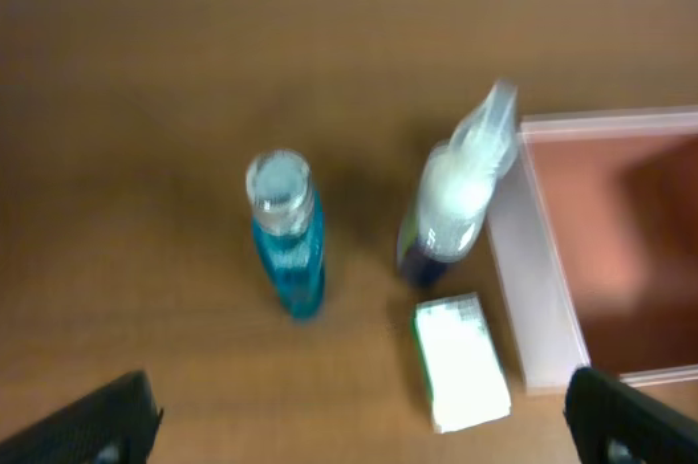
Would the soap box at pixel (x=462, y=361) turn out too wide for fingers spreading to 3 cm? Yes or no?
Yes
Toward the soap box at pixel (x=462, y=361) in the image: is the spray bottle at pixel (x=451, y=199) moved up or down?
Down
Relative position in the image: is the spray bottle at pixel (x=451, y=199) right or left of the blue bottle at pixel (x=288, y=239)?
Right
To land on the soap box at pixel (x=462, y=361), should the blue bottle at pixel (x=288, y=239) move up or down on screen?
Down
Horizontal position check: is the blue bottle at pixel (x=288, y=239) right or left of the soap box at pixel (x=462, y=361) in the image?
Left
